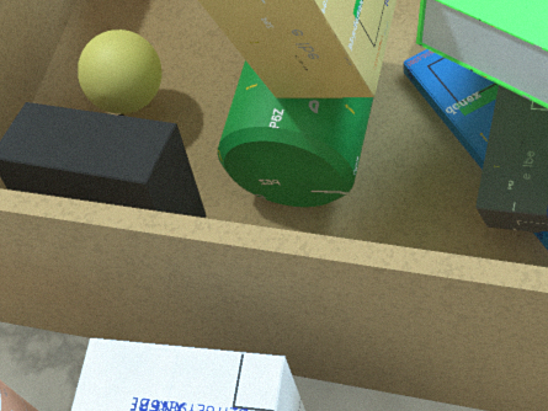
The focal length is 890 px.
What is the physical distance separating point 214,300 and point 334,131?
0.134 meters

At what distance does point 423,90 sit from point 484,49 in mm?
167

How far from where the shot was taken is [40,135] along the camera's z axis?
50.7 centimetres

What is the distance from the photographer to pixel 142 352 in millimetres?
386

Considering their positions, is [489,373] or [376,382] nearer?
[489,373]

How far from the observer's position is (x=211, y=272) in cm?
42.8

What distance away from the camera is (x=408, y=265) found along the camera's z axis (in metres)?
0.378

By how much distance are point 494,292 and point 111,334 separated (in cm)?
26.7

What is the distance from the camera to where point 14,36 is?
0.636 meters

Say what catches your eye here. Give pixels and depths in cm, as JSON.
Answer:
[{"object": "ball", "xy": [120, 71], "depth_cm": 58.6}]

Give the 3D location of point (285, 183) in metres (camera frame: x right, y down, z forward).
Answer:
(0.007, -0.014, 0.564)

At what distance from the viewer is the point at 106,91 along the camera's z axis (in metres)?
0.591

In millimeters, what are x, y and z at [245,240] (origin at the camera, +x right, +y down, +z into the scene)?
(-13, 16, 395)

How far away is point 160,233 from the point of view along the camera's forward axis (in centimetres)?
40.3

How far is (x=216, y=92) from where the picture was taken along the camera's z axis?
652 mm

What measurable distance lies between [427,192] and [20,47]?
30.8cm
